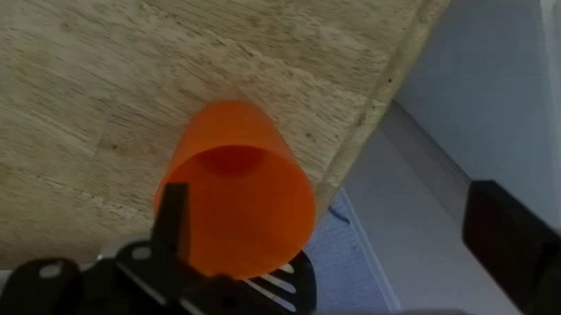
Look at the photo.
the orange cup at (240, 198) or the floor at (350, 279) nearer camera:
the orange cup
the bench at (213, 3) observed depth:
277 mm
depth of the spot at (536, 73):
421 mm
